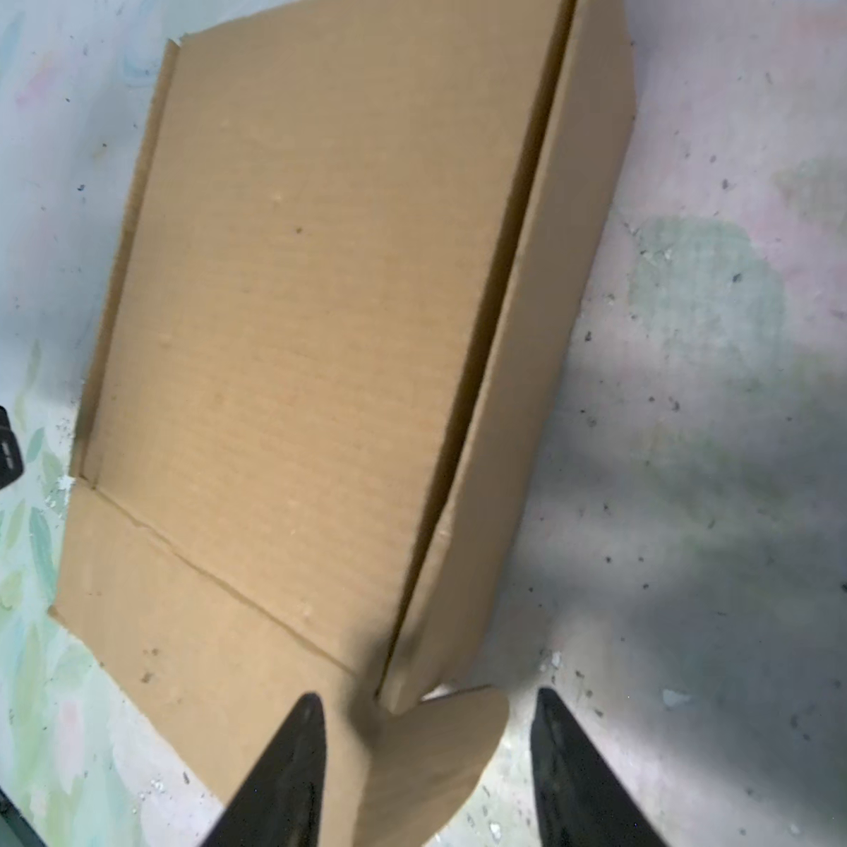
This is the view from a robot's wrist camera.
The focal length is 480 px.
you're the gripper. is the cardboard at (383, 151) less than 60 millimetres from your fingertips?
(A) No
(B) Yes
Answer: A
